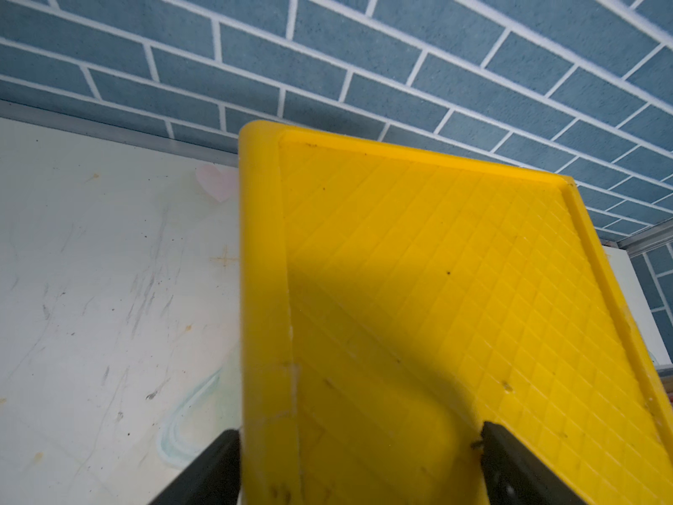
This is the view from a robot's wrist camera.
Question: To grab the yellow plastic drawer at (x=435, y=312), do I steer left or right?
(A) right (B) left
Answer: A

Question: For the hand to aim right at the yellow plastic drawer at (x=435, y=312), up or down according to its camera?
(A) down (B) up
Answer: B

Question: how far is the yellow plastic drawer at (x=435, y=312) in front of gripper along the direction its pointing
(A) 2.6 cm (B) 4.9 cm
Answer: A

